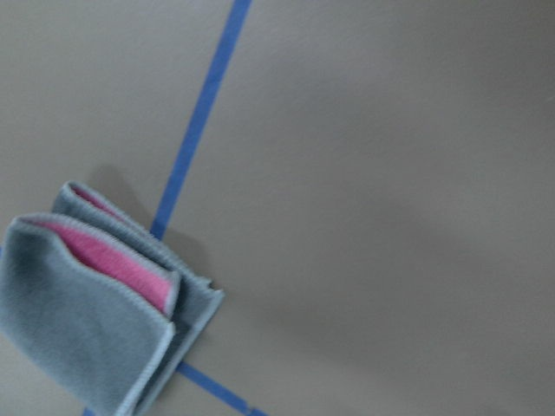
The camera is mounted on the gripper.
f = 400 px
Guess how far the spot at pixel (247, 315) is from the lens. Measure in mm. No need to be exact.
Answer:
252 millimeters
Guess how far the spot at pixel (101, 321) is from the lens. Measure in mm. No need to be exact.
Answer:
268 millimeters
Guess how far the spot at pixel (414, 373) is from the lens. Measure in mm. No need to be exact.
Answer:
228 millimeters
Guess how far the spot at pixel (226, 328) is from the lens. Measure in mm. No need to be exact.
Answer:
257 millimeters
